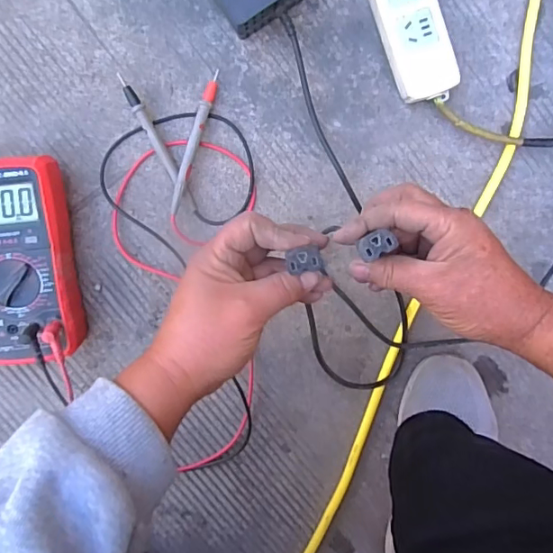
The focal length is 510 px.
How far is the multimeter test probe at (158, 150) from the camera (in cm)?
47.2
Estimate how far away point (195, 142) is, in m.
0.469
